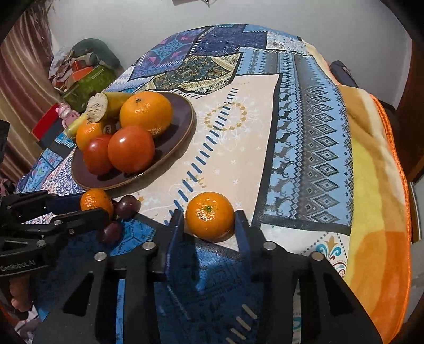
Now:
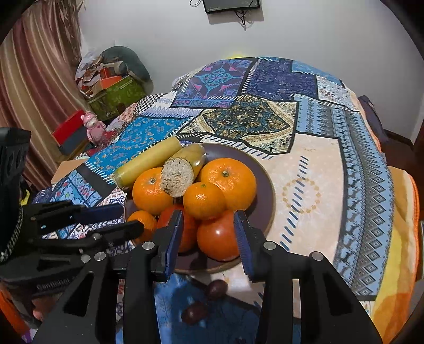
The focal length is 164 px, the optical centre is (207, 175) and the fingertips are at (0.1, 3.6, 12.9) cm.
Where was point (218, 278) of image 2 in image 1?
[129, 194]
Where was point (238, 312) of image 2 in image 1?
[147, 231]
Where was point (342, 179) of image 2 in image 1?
[272, 96]
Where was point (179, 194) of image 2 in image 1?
[97, 119]
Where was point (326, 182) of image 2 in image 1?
[253, 101]
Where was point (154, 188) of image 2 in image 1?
[89, 127]
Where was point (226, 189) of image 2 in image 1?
[139, 112]
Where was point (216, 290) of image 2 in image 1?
[125, 206]
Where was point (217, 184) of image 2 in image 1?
[131, 109]
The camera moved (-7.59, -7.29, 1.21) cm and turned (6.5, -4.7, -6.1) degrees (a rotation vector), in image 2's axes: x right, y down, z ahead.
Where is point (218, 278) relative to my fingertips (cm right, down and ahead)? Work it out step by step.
Match in image 1: (129, 194)
Lens distortion: too large to triangulate
Estimated depth ≈ 14.3 cm
Right of the camera ≈ 1.1 cm
Down from the camera ≈ 10.5 cm
Offset = (right, down, depth) − fingertips = (1.1, 10.5, 14.3) − (0.1, 3.6, 12.9) = (1.0, 6.9, 1.4) cm
Between the fingers? no
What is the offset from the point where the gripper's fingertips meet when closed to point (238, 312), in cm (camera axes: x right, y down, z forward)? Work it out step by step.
Match in image 1: (147, 231)
Lens distortion: too large to triangulate
Estimated depth ≈ 11.3 cm
Right of the camera ≈ 3.0 cm
Down from the camera ≈ 13.0 cm
Offset = (right, down, depth) − fingertips = (3.0, 13.0, 11.3) − (0.1, 3.6, 12.9) = (2.9, 9.4, -1.6) cm
Between the fingers? no
